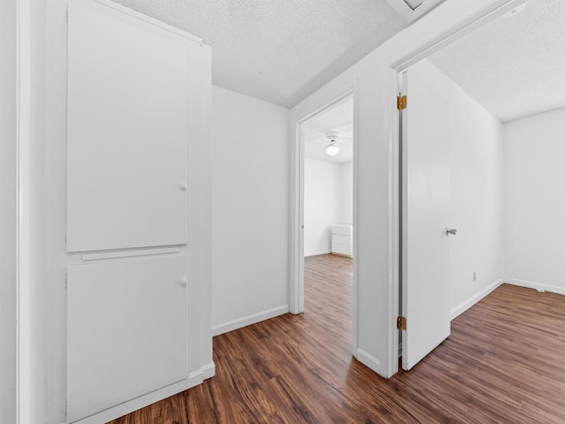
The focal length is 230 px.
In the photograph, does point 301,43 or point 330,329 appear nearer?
point 301,43

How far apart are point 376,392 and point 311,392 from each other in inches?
15.6

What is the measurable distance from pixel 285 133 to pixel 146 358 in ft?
7.47

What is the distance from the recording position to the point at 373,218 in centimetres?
161

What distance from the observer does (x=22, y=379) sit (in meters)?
0.72

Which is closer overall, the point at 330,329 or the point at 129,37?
the point at 129,37

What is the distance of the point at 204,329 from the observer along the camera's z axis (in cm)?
154

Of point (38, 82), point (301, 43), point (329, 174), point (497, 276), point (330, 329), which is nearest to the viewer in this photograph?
point (38, 82)

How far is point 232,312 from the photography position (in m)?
2.23

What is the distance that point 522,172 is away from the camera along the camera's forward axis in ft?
10.6

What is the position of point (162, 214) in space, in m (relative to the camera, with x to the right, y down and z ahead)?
(-0.71, 0.02, 1.39)

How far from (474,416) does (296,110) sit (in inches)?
106

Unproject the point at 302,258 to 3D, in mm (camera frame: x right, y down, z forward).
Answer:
(236, 534, 2627)

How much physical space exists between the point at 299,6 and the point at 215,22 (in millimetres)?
523

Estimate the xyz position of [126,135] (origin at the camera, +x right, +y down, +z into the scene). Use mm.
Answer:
(-850, -419, 1299)

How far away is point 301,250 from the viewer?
8.55ft

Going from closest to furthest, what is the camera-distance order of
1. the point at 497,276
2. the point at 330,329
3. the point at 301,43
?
the point at 301,43 → the point at 330,329 → the point at 497,276

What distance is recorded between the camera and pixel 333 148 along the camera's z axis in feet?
14.2

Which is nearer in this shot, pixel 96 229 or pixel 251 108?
pixel 96 229

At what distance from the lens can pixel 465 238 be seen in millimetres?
2481

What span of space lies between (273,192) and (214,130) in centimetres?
83

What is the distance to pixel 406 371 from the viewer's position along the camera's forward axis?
1.54 m

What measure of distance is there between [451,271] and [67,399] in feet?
9.78
